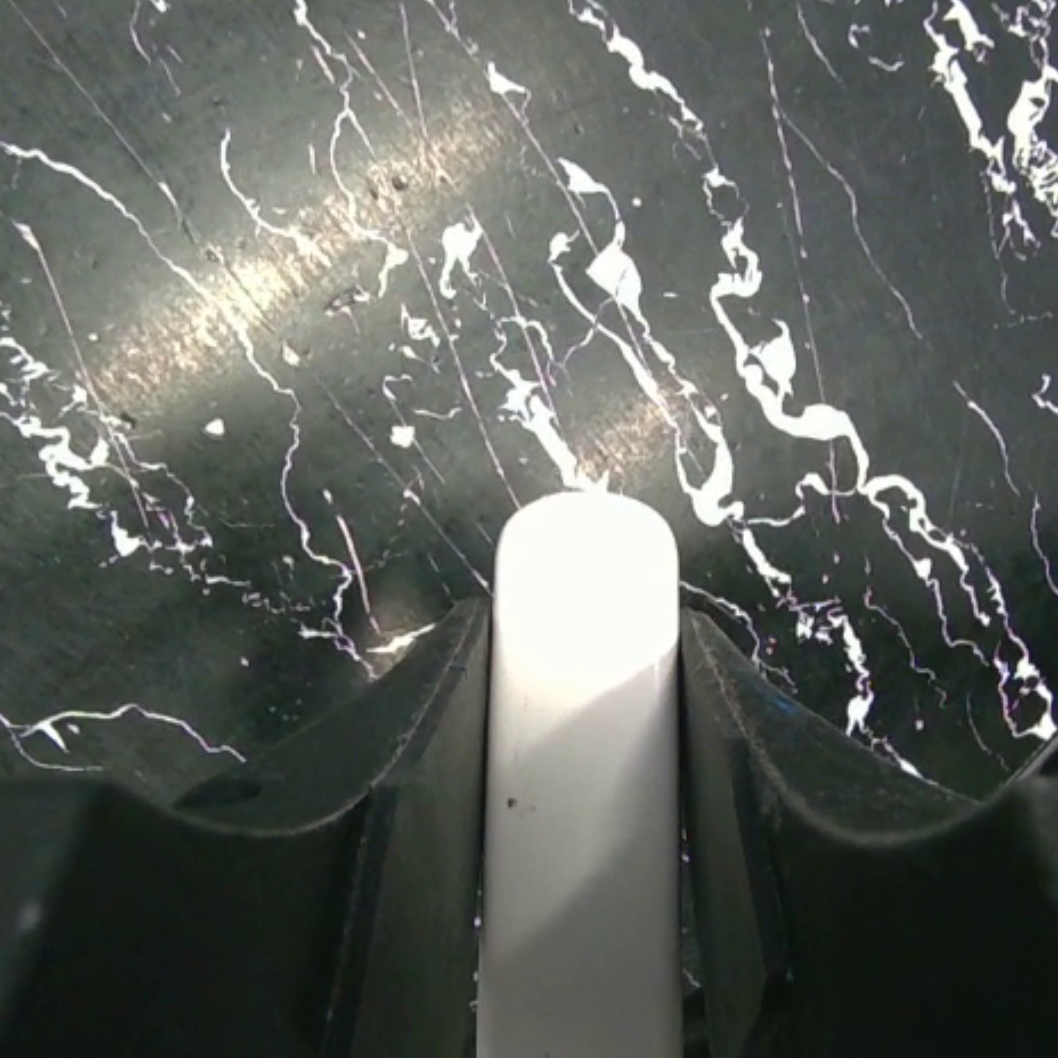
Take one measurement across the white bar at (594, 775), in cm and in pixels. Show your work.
Actual size: about 2.6 cm
Edges: (489, 775), (676, 775)
Apparent size = 676 - 489 = 187 px
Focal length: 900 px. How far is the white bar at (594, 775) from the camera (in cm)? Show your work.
Depth = focal length * actual size / apparent size = 900 * 2.6 / 187 = 12.5 cm
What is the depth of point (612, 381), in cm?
27.2
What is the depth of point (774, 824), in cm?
6.9
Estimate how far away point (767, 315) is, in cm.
29.0
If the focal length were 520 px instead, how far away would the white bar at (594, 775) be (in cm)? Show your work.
Depth = focal length * actual size / apparent size = 520 * 2.6 / 187 = 7.2 cm
